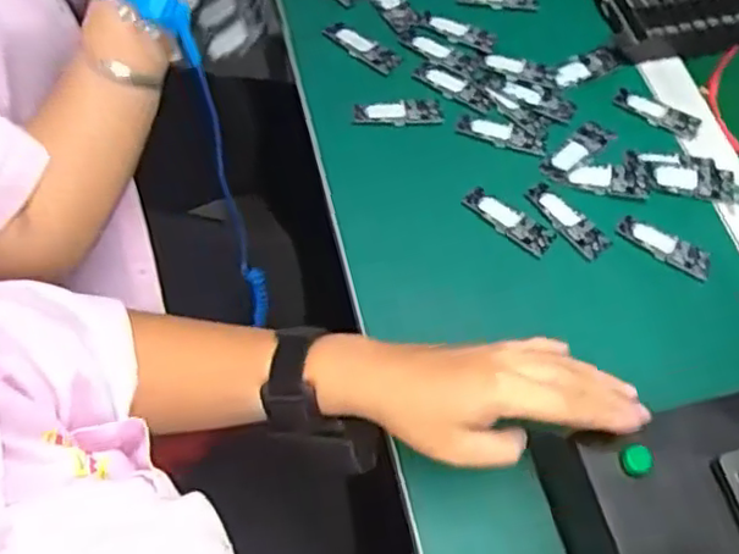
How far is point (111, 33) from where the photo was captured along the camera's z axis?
0.53 m

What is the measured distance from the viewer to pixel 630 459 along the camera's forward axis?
400 millimetres

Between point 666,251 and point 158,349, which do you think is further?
point 666,251

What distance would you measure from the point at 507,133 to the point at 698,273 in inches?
7.32

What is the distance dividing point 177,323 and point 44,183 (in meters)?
0.13

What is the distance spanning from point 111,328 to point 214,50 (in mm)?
262

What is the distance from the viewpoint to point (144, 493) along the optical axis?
12.98 inches

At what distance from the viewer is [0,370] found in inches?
11.82

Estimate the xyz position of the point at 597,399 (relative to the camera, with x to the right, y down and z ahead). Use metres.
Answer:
(0.124, 0.067, 0.399)

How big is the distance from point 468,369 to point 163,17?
30.3 cm

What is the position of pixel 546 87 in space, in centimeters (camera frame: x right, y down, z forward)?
(15.4, -16.5, 63.5)

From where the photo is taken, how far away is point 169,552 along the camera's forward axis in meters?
0.32

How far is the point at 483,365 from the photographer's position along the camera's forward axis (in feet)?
1.30

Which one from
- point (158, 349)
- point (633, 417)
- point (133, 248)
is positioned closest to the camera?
point (633, 417)

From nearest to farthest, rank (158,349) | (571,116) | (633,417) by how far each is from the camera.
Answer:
(633,417), (158,349), (571,116)

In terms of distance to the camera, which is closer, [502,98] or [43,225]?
[43,225]

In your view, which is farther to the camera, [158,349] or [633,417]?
[158,349]

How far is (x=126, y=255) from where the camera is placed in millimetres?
685

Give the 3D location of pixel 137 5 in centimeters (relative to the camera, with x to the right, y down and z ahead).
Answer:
(-15.0, -17.6, 47.2)

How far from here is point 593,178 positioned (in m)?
0.59

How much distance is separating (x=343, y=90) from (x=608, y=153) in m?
0.22

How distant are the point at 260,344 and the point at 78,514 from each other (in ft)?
0.53

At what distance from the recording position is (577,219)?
570 mm
